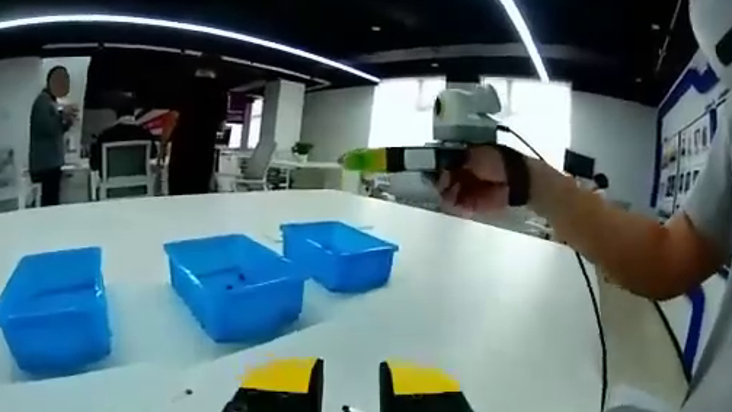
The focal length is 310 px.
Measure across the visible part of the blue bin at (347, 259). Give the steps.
Real size: about 17.7 cm
Opposite edges: (283, 239), (389, 274)
Size in pixels = sqrt((389 - 283)^2 + (274 - 239)^2) = 112 px
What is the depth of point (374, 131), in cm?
513.4
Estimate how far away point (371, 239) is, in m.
0.494
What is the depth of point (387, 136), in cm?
507.5
